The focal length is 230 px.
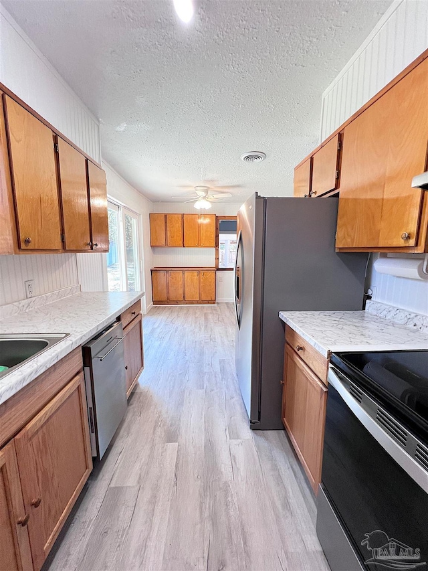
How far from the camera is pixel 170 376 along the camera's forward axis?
2572 mm

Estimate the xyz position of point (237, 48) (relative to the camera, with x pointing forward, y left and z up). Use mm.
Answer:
(1449, -148, 1476)

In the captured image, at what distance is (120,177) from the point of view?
12.1 ft

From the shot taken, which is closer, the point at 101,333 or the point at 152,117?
the point at 101,333

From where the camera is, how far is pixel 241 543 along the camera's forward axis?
109 centimetres

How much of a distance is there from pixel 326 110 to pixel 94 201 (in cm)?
210

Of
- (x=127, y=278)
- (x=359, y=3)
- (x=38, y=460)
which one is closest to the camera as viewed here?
(x=38, y=460)

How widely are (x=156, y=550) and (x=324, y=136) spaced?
9.59ft

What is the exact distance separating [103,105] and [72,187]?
91 cm

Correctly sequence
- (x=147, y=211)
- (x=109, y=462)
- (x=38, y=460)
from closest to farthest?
(x=38, y=460), (x=109, y=462), (x=147, y=211)

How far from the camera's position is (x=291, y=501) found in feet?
4.20

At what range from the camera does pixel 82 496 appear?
4.28ft

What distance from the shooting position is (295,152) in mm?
2893

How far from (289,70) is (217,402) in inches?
105

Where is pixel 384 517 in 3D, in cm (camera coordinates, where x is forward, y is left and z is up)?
(70, -51, -70)

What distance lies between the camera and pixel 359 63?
148 centimetres

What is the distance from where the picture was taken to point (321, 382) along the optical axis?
1140 mm

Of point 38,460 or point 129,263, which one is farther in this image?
point 129,263

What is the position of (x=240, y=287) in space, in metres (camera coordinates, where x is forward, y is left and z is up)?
(2.07, -0.24, -0.02)

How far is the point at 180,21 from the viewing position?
50.4 inches

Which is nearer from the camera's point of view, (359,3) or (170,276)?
(359,3)

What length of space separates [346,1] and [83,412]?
99.4 inches

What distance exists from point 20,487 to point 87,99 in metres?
2.58
